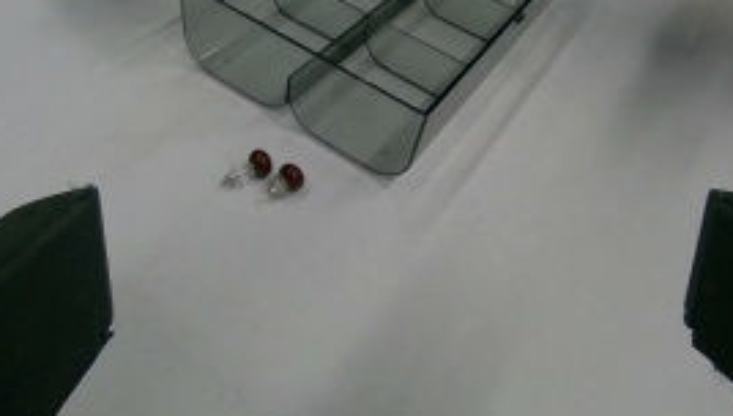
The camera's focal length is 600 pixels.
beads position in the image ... 294,176
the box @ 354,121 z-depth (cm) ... 23.9
